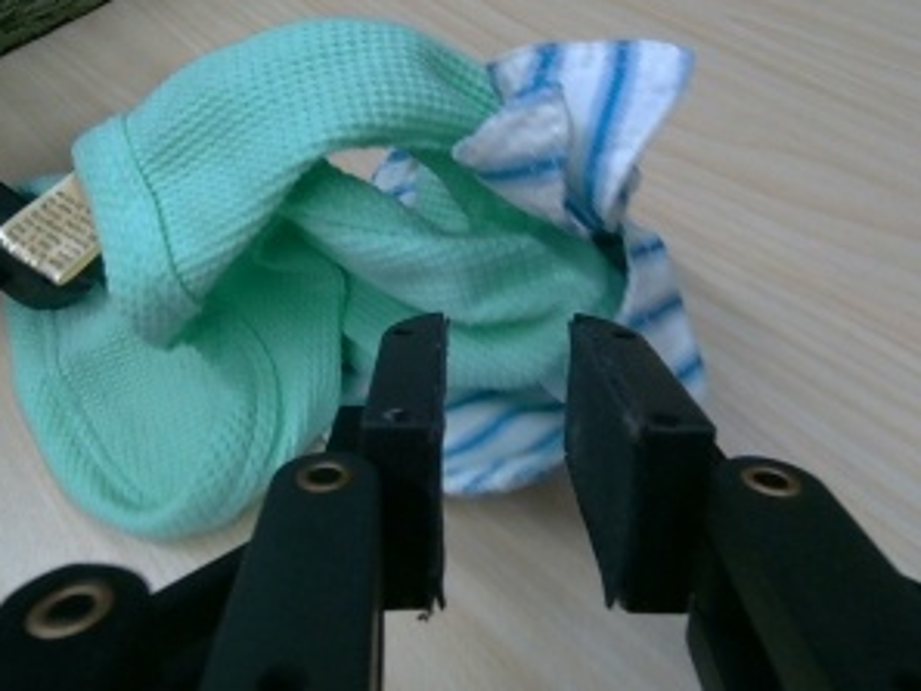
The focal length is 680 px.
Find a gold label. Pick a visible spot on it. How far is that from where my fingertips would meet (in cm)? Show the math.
Where the fingertips would meet: at (492, 358), depth ~ 11.2 cm
Gold label: at (51, 233), depth ~ 20.5 cm
Forward = object depth - fingertip depth = 20.5 - 11.2 = 9.3 cm
Right of the fingertips ~ -12.7 cm
Down from the fingertips ~ -3.2 cm
Straight-line distance = sqrt(forward**2 + right**2 + down**2) = sqrt(9.3**2 + (-12.7)**2 + (-3.2)**2) = 16.1 cm
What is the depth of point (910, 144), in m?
0.225
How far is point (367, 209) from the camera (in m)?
0.147
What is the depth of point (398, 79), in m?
0.133
